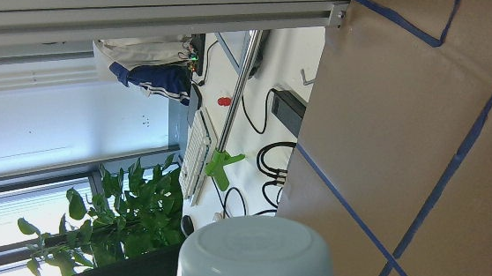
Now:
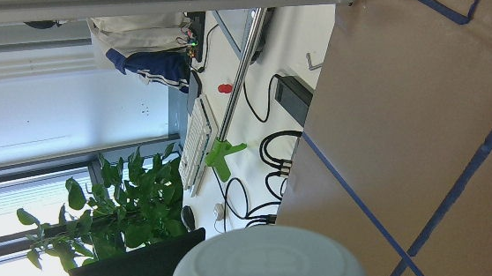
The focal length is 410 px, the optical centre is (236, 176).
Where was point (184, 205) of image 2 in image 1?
[184, 214]
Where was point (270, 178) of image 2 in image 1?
[267, 187]
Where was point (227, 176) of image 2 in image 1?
[226, 186]
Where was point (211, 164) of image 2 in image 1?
[210, 174]
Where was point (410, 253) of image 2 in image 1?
[395, 255]
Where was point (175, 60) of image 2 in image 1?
[176, 73]
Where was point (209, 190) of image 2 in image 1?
[208, 199]
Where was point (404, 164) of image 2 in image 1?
[388, 172]
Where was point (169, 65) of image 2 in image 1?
[171, 78]
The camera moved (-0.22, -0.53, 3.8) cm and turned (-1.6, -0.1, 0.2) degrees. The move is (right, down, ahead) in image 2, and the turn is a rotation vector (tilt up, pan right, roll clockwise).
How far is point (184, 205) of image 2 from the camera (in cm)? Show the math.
Same point in image 1: (184, 214)
Lens distortion: small
With the camera's turn undone = (184, 214) rotated by (1.6, 0.1, -0.2) degrees = (185, 203)
Shift in y = 203 - 205 = -2 px, too small to triangulate
Depth by eye ~ 167.2 cm
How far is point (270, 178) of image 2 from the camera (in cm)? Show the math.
Same point in image 1: (267, 187)
Lens distortion: small
With the camera's turn undone = (267, 187) rotated by (1.6, 0.1, -0.2) degrees = (268, 175)
Shift in y = 175 - 178 = -3 px, too small to triangulate
Depth by eye ~ 84.9 cm
